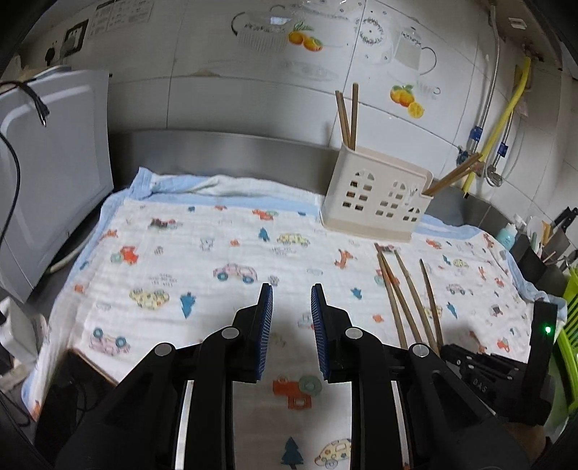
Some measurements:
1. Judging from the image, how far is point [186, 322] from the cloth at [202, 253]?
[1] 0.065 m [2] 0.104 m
2
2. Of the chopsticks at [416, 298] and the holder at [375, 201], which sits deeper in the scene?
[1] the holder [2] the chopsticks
1
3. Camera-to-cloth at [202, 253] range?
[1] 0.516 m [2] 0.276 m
2
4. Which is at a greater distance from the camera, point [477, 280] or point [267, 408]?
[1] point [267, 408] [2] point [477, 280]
2
